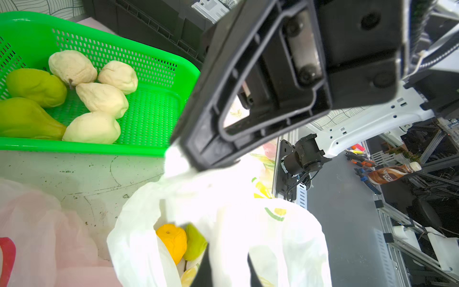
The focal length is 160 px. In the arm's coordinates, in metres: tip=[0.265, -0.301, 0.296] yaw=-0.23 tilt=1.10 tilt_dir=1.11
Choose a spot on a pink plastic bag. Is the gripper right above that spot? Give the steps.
Pink plastic bag: pixel (48, 254)
Where the gripper would land: (166, 246)
Gap right in the image: about -0.146 m
Gap up in the image: about -0.012 m
Image right, in the arm's axes = (cos(yaw), sin(yaw)) = (cos(-0.23), sin(-0.23)) = (0.974, -0.228)
Image up, in the arm's axes = (-sin(yaw), cos(yaw)) = (0.228, 0.974)
Move = gap right * image right + gap up * image up = -0.146 * (0.974, -0.228) + (-0.012) * (0.228, 0.974) = (-0.145, 0.022) m
Target = tip + move = (0.265, -0.301) + (-0.145, 0.022) = (0.120, -0.279) m
Distance to move = sqrt((-0.145)^2 + 0.022^2) = 0.147 m
Lined up (within 0.02 m)? 0.147 >= 0.02, so no
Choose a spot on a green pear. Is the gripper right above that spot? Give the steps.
Green pear: pixel (39, 90)
Where the gripper would land: (166, 246)
Gap right in the image: about -0.268 m
Gap up in the image: about 0.214 m
Image right, in the arm's axes = (cos(yaw), sin(yaw)) = (cos(-0.23), sin(-0.23)) = (0.974, -0.228)
Image up, in the arm's axes = (-sin(yaw), cos(yaw)) = (0.228, 0.974)
Move = gap right * image right + gap up * image up = -0.268 * (0.974, -0.228) + 0.214 * (0.228, 0.974) = (-0.212, 0.270) m
Target = tip + move = (0.265, -0.301) + (-0.212, 0.270) = (0.053, -0.031) m
Distance to move = sqrt((-0.212)^2 + 0.270^2) = 0.343 m
Lined up (within 0.02 m)? 0.343 >= 0.02, so no
